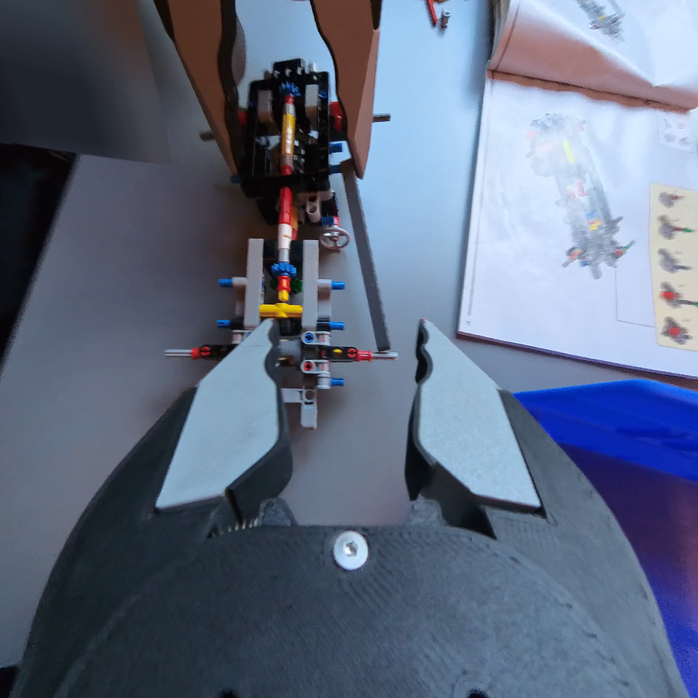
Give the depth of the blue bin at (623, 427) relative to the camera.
Depth: 14.6 centimetres.
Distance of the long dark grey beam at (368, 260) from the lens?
Its depth is about 18.0 centimetres.
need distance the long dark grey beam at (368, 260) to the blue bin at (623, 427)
The distance is about 16.0 centimetres.
